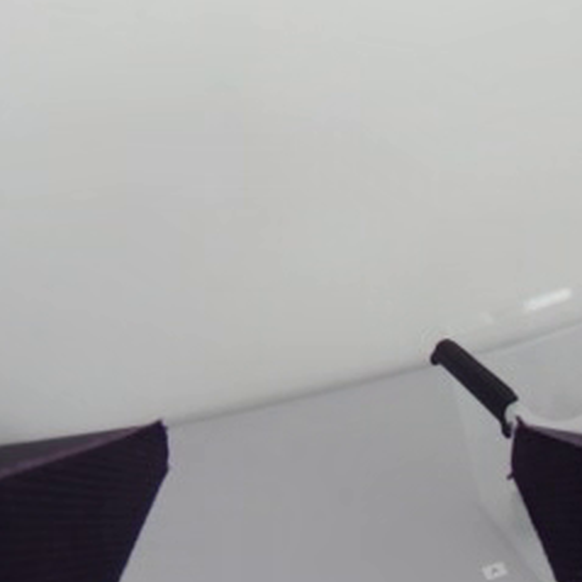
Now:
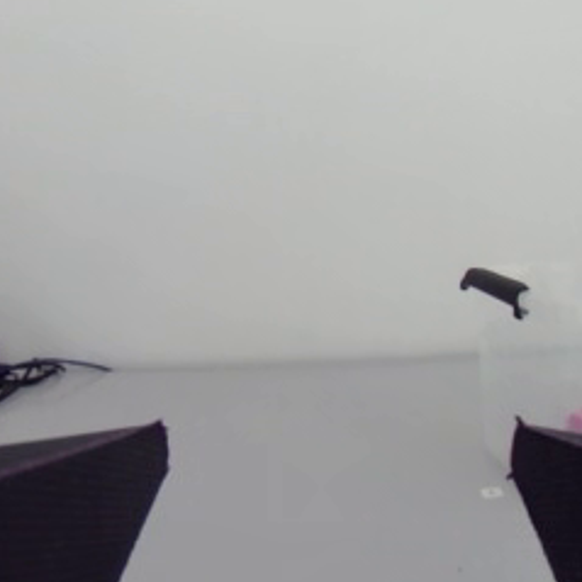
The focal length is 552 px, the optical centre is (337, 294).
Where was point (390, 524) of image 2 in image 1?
out of view
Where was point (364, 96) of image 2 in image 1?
[278, 100]
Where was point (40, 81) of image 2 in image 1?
out of view
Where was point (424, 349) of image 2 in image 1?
[394, 361]
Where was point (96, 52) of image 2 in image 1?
out of view
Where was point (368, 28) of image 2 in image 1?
[270, 18]
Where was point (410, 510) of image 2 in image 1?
out of view
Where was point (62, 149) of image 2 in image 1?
out of view
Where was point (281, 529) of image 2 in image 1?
out of view
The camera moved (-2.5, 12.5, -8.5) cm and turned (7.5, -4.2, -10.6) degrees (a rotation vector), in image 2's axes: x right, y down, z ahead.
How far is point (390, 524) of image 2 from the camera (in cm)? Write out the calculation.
Same point in image 1: out of view, so can't triangulate
Depth ≈ 40.6 cm
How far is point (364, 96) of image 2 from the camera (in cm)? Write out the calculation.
Same point in image 1: (278, 100)
Lens distortion: too large to triangulate
Depth ≈ 73.8 cm
